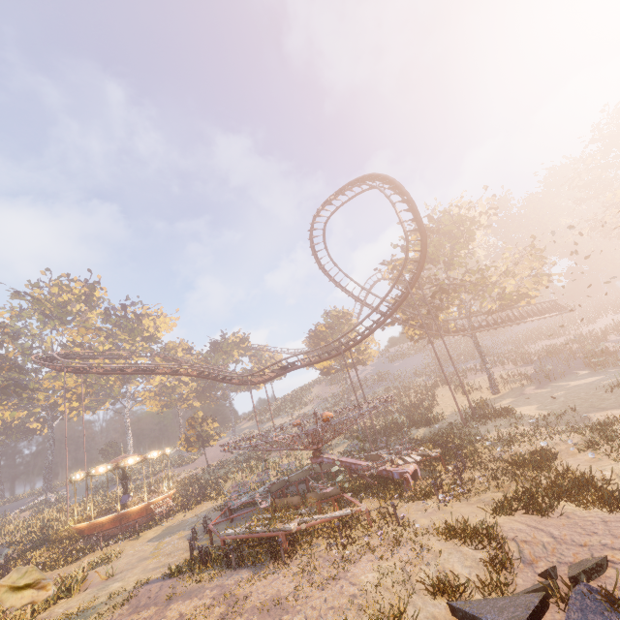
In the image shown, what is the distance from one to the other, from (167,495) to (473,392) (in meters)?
31.9

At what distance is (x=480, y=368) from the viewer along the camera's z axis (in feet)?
133

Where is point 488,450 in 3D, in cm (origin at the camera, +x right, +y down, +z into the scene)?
(903, 712, 1566)

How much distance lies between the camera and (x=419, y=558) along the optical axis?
7.95m

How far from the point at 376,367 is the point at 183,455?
44412mm

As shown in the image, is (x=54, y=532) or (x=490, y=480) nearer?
(x=490, y=480)

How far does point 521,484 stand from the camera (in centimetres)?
1080

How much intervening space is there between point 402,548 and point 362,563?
120cm

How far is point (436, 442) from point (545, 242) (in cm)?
7474

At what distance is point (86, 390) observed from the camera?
5553 centimetres

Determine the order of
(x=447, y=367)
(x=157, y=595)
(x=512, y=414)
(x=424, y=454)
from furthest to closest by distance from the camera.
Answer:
(x=447, y=367), (x=512, y=414), (x=424, y=454), (x=157, y=595)

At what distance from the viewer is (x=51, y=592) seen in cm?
207

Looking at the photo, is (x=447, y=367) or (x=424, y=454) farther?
(x=447, y=367)

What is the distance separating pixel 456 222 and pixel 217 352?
1890 inches

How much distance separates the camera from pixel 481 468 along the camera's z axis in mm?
13258

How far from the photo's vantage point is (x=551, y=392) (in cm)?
2444

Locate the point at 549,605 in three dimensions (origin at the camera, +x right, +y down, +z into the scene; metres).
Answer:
(4.54, 5.60, 5.87)

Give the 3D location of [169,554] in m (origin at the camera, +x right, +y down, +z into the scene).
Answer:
(-6.93, 12.03, 15.24)

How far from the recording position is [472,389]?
33.9 meters

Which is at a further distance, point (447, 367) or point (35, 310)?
point (35, 310)

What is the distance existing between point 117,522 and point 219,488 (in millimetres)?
8398

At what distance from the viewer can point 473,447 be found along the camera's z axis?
54.9 ft

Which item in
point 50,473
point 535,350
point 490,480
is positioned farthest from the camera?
point 50,473
